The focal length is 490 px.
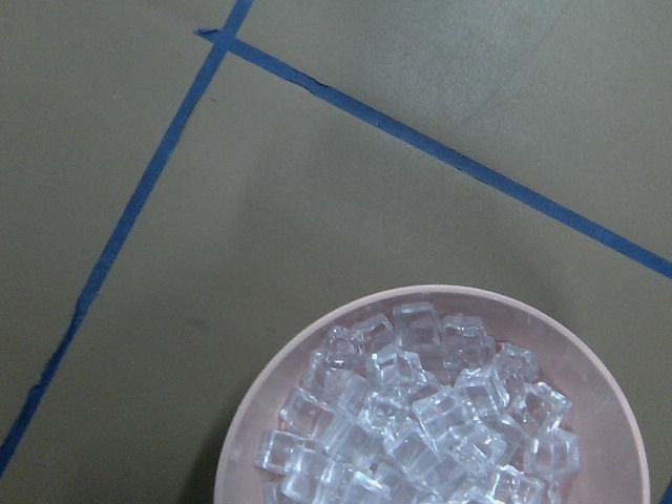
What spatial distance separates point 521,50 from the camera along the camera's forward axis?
32.3cm

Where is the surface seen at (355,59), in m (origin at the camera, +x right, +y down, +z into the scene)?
(0.012, -0.126, 0.320)

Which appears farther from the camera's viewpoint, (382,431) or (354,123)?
(354,123)

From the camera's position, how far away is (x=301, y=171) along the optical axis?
1.046 ft

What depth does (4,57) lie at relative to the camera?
313 millimetres

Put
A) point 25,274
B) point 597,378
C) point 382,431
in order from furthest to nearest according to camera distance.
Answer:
point 25,274 > point 382,431 > point 597,378

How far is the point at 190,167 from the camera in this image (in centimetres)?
31.7

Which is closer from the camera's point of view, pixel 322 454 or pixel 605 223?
pixel 322 454

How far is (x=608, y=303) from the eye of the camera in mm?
326

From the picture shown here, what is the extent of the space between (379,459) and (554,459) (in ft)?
0.324

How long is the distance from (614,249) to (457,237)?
0.107 m

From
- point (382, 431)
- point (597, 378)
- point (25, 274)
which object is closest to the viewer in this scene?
point (597, 378)

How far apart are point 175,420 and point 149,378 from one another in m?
0.032

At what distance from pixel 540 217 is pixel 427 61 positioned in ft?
0.420

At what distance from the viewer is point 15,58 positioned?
1.027ft

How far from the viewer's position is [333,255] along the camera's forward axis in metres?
0.320

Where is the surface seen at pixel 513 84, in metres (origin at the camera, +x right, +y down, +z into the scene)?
(0.118, -0.110, 0.323)

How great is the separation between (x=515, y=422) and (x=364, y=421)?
0.085m

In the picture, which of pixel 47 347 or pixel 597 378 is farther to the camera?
pixel 47 347

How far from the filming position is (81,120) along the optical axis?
0.314 m

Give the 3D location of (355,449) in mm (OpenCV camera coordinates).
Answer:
(10, 106, 258)

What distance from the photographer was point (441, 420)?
26.5 cm

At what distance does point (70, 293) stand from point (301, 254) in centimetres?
15.2
